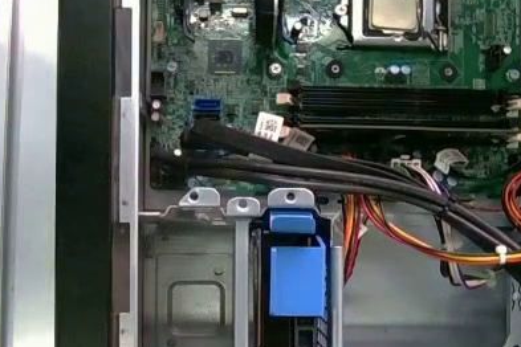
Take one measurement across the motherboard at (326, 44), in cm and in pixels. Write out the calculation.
Real span ≈ 24.4 cm
Opposite edges: (149, 44), (520, 44)
Span in pixels = 520 − 149 = 371 px
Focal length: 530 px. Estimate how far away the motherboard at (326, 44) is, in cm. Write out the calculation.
Depth = focal length × real span ÷ span in pixels = 530 × 24.4 ÷ 371 = 34.9 cm
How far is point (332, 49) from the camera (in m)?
0.339
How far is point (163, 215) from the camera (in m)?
0.197
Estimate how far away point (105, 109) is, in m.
0.178
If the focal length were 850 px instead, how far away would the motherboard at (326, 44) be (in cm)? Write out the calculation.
Depth = focal length × real span ÷ span in pixels = 850 × 24.4 ÷ 371 = 55.9 cm
